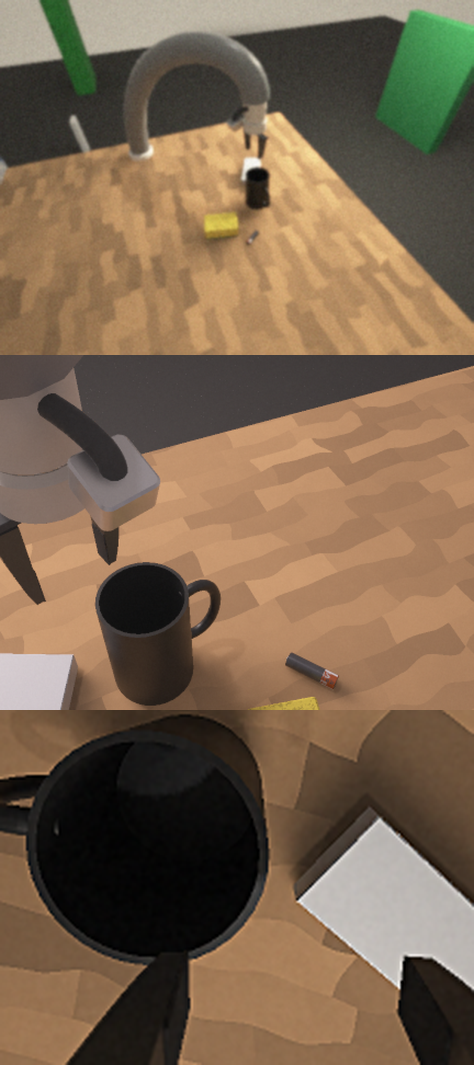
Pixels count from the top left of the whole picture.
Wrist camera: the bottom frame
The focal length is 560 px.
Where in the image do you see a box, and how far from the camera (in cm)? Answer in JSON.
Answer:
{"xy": [410, 912], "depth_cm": 27.5}

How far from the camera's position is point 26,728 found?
10.80 inches

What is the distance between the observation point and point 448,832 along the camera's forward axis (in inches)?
11.26

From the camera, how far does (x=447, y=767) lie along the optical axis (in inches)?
10.84

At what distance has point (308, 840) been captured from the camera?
0.289 meters

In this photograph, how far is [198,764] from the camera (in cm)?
27.4

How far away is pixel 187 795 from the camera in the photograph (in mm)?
279

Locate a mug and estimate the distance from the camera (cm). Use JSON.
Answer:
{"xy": [143, 836], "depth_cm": 28.6}
